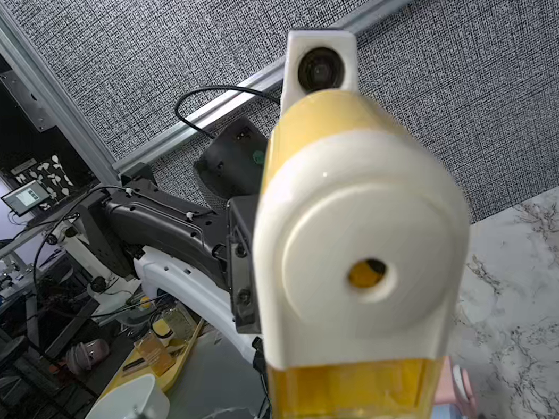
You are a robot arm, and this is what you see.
What's the distance to the surface at (1, 154) from the camera position? Answer in a sentence.
Answer: The surface at (1, 154) is at a depth of 75.4 cm.
Which is closest to the camera between the surface at (303, 235) and the surface at (153, 167)? Answer in a sentence.
Answer: For the surface at (303, 235) versus the surface at (153, 167), closer to the camera is the surface at (303, 235).
Report the depth value at the surface at (359, 273). Answer in a sentence.
Answer: Seen from the camera, the surface at (359, 273) lies at a depth of 7.3 cm.
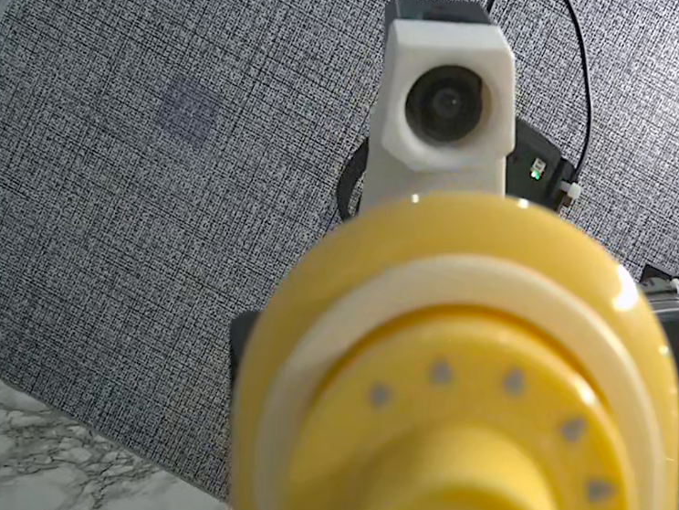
What's the distance to the surface at (290, 100) from the camera position? Answer in a sentence.
Answer: The surface at (290, 100) is at a depth of 73.6 cm.
Which is closest to the camera between the surface at (152, 341) and the surface at (376, 424)? Answer in a sentence.
Answer: For the surface at (152, 341) versus the surface at (376, 424), closer to the camera is the surface at (376, 424).
Report the depth value at the surface at (224, 176). Answer in a sentence.
Answer: Seen from the camera, the surface at (224, 176) lies at a depth of 75.7 cm.
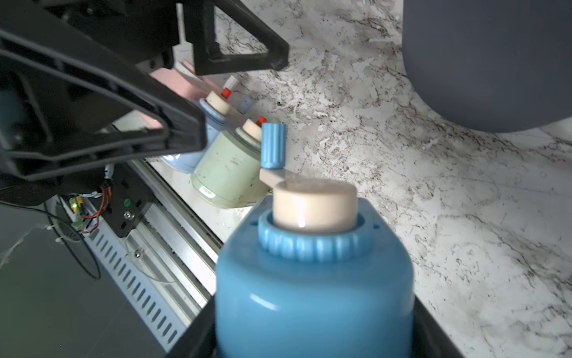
What's the distance to the surface at (272, 62) from the camera position? Answer in a sentence.
Answer: The surface at (272, 62) is at a depth of 17.7 cm.
Which is closest to the camera between the surface at (405, 196) and the surface at (93, 83)? Answer in a sentence.
Answer: For the surface at (405, 196) versus the surface at (93, 83), closer to the camera is the surface at (93, 83).
Report the depth value at the surface at (269, 288). Answer in a sentence.
Answer: Seen from the camera, the surface at (269, 288) lies at a depth of 7.0 cm.
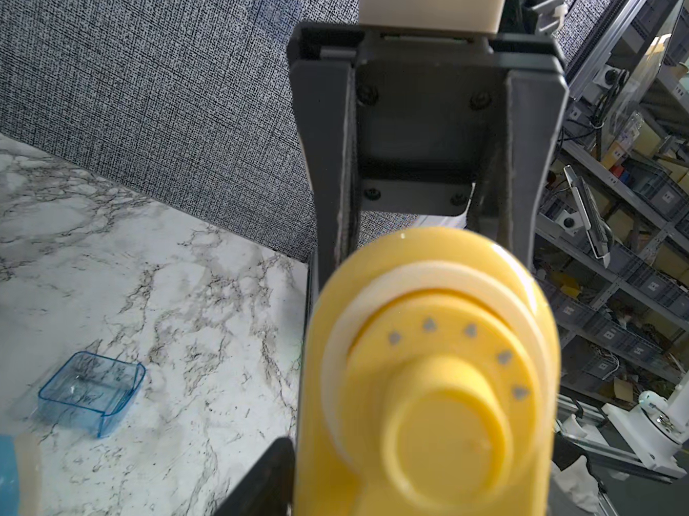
What's the distance to the surface at (293, 157) from the camera position? Answer in a sentence.
Answer: The surface at (293, 157) is at a depth of 65.6 cm.
Which is closest to the camera between the surface at (604, 117) and the surface at (200, 29)? Answer in a sentence.
Answer: For the surface at (604, 117) versus the surface at (200, 29), closer to the camera is the surface at (604, 117).
Report the depth value at the surface at (596, 83). Answer in a sentence.
Answer: Seen from the camera, the surface at (596, 83) lies at a depth of 57.2 cm.
